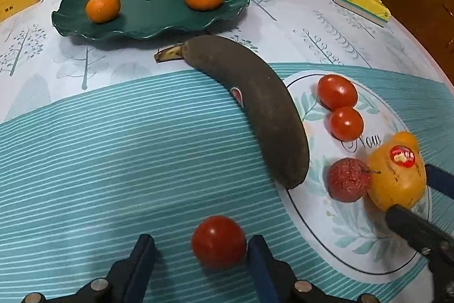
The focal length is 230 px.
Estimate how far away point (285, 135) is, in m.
0.13
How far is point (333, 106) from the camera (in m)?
0.16
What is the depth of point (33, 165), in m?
0.14
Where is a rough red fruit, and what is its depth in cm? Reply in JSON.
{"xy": [349, 176], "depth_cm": 12.5}
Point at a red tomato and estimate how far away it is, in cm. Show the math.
Position in the image: (219, 240)
Edges: (197, 258), (240, 227)
Size in pixels = √((240 − 197)² + (258 − 227)²) = 53 px
Real size ≈ 2.6 cm
Depth = focal length × real size / size in pixels = 230 × 2.6 / 53 = 11.3 cm
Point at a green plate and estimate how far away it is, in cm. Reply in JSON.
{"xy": [154, 8], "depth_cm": 21.6}
